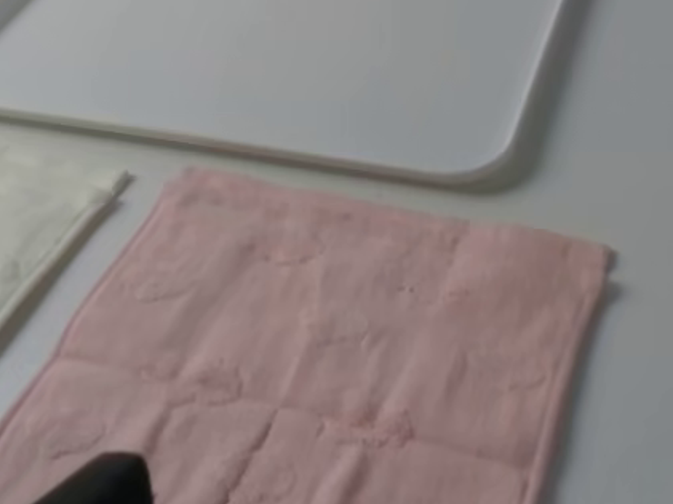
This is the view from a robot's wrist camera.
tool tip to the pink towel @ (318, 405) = 12.4 inches
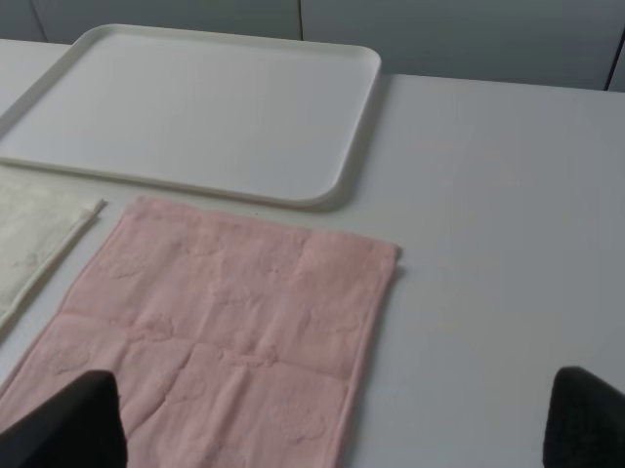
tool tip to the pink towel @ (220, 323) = 12.8 inches
